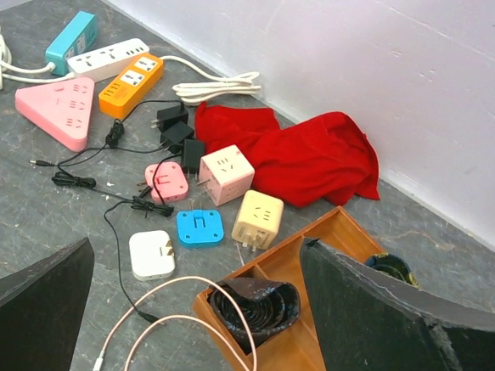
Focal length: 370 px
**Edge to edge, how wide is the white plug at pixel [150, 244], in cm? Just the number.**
5.6

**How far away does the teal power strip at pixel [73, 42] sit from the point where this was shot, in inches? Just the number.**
26.4

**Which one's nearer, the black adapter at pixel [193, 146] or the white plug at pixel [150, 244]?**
white plug

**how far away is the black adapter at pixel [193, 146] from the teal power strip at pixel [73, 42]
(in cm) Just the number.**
31.7

